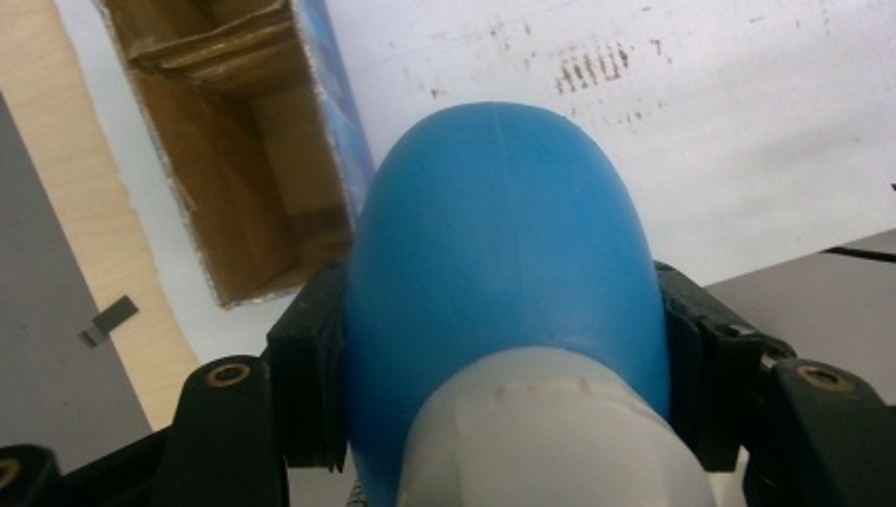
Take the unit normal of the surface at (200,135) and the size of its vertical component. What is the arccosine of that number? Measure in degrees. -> About 89 deg.
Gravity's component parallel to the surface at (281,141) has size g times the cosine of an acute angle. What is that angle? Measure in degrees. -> About 87 deg.
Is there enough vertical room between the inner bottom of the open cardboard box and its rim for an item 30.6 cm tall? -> Nope.
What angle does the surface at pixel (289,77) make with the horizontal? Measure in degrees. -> About 90 deg.
